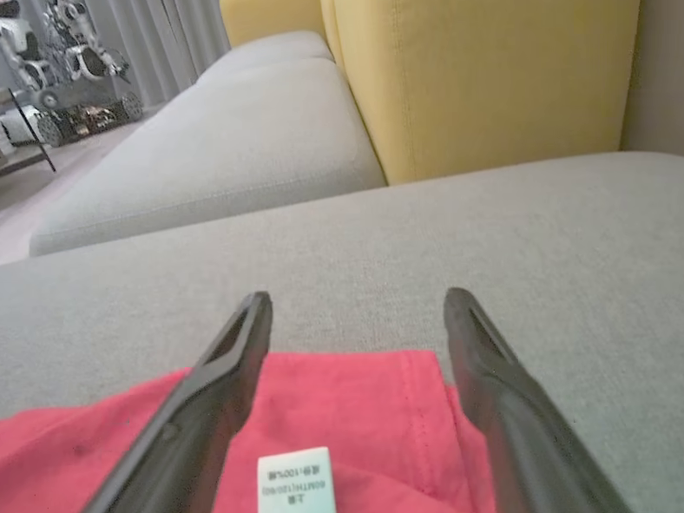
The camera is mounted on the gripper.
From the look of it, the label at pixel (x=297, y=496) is 14cm from the camera.
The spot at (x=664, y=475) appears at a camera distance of 16cm.
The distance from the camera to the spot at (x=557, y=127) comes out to 54cm.
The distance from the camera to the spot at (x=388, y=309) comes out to 26cm.
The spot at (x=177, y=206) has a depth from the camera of 62cm.
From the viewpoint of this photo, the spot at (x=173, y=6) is 325cm away.
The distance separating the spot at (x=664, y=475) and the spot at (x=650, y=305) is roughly 10cm.
